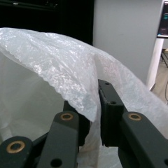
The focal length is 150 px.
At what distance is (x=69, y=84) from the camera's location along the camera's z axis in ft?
0.262

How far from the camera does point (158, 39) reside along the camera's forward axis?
171.7 centimetres

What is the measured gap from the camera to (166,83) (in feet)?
8.356

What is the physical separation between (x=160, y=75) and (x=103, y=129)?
3201 mm

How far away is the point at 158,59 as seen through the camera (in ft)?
6.815

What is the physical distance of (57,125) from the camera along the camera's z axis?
6.3 centimetres

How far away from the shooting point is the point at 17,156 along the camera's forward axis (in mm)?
47

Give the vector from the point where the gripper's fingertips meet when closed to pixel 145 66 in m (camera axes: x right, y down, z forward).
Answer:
(0.685, -0.198, 1.609)

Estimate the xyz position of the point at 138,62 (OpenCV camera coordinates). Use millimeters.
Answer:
(618, -241, 1740)

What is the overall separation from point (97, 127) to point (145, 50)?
176.5 centimetres

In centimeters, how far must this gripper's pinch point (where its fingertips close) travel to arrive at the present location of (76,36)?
154.2

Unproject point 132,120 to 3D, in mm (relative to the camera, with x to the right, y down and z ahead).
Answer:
(21, 16, 66)

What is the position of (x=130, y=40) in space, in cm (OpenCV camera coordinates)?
(51.6, -48.7, 171.1)

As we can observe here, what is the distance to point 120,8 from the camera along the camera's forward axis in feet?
5.434

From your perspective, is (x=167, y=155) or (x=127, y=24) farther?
(x=127, y=24)

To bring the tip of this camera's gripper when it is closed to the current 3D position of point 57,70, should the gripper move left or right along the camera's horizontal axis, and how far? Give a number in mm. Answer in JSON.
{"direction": "left", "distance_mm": 19}

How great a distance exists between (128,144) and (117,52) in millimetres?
1836

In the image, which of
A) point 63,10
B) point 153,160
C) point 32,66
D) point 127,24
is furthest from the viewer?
point 127,24

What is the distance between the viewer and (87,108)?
76 mm

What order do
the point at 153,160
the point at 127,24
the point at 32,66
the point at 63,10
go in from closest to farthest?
the point at 153,160 < the point at 32,66 < the point at 63,10 < the point at 127,24

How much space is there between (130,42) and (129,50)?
3.33 inches

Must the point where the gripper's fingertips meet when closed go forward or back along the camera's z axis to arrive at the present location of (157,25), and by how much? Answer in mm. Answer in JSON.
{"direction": "forward", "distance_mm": 1444}

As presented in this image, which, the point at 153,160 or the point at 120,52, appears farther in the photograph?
the point at 120,52

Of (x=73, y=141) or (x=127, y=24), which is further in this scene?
(x=127, y=24)

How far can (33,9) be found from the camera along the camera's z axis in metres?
1.236

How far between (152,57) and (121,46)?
13.88 inches
